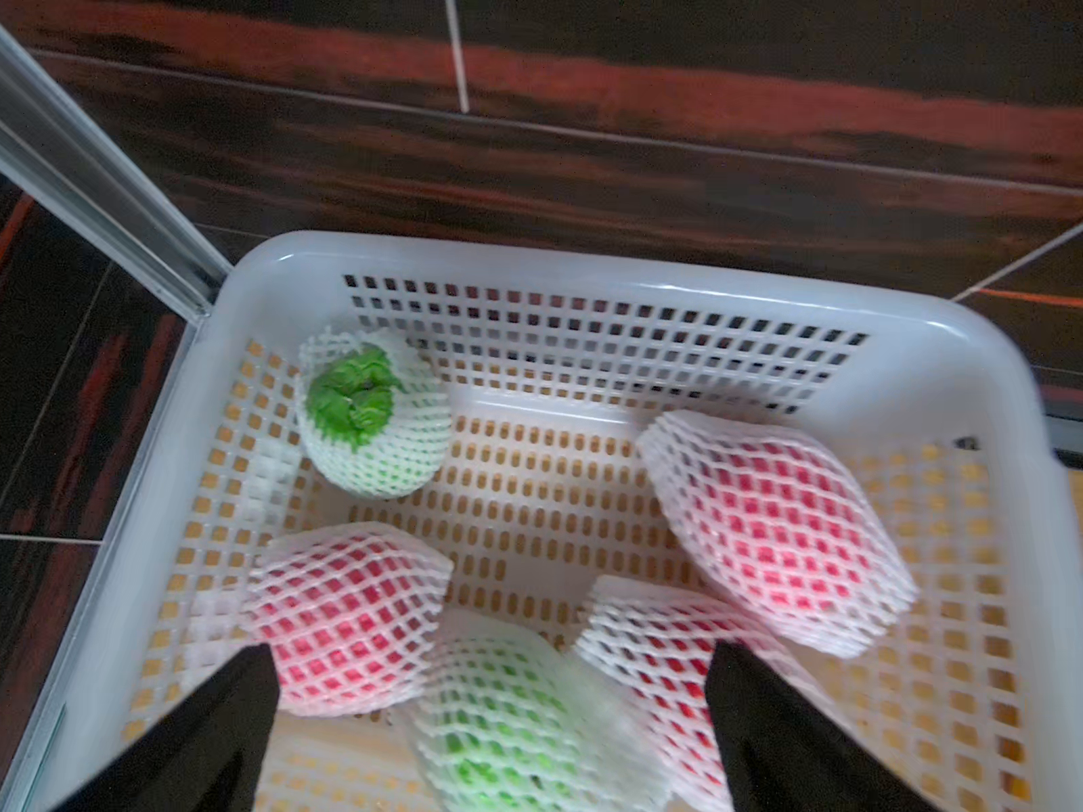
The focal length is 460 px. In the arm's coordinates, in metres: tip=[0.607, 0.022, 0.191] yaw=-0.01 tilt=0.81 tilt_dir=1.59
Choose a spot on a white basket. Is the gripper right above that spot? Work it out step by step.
White basket: pixel (591, 274)
Spot straight below the gripper: (493, 619)
Offset right in the picture ≈ 0.046 m
Offset up in the picture ≈ 0.135 m
Picture right, in the arm's axes = (cos(yaw), sin(yaw)) = (cos(-0.01), sin(-0.01)) = (1.000, -0.010)
Picture up, in the arm's axes = (-sin(yaw), cos(yaw)) = (0.010, 1.000)
Move = offset right · picture right + offset up · picture up = 0.046 · (1.000, -0.010) + 0.135 · (0.010, 1.000) = (0.047, 0.135) m
Goal = tip + move = (0.607, 0.022) + (0.047, 0.135) = (0.654, 0.157) m
Distance to move = √(0.047² + 0.135²) = 0.143 m
Lined up (within 0.02 m)? 0.143 ≥ 0.02, so no
